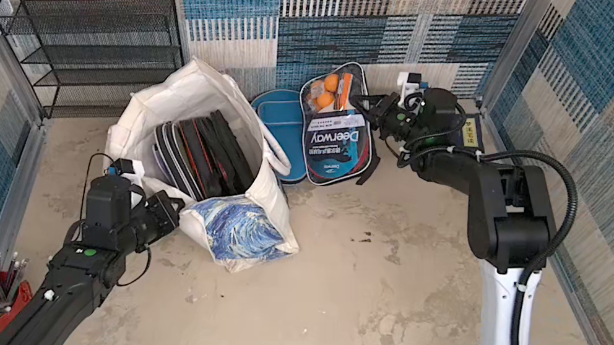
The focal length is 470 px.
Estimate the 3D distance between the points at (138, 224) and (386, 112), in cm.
53.4
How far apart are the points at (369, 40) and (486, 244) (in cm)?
64.0
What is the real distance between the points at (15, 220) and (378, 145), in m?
0.810
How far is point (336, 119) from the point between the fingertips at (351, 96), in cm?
6.0
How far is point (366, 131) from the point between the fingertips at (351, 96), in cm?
9.4
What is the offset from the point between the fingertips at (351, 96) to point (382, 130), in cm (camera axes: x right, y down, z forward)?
5.1, 7.5, -5.2
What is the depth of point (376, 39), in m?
1.126
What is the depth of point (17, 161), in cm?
118.6
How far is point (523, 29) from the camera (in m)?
1.066
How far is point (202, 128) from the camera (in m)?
0.963
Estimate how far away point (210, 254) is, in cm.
85.8
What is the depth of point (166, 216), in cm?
74.6
